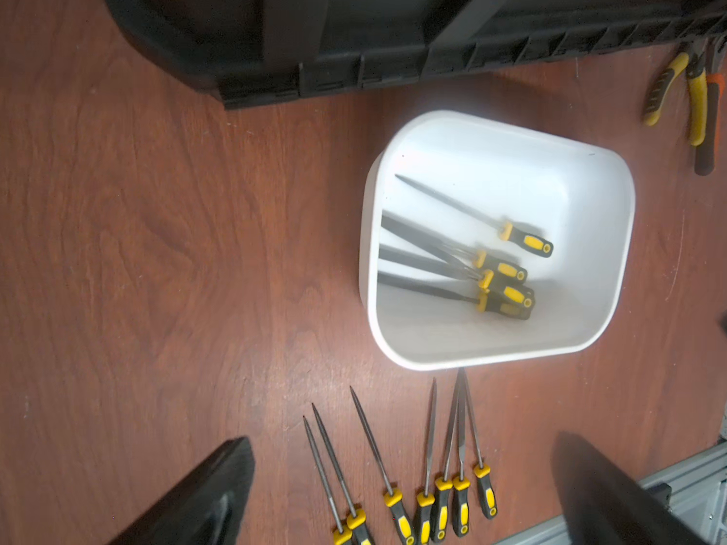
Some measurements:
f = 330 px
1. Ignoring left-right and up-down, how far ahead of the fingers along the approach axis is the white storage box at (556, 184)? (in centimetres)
26.7 centimetres.
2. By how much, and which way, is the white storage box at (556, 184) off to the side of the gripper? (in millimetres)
153 millimetres to the right or so.
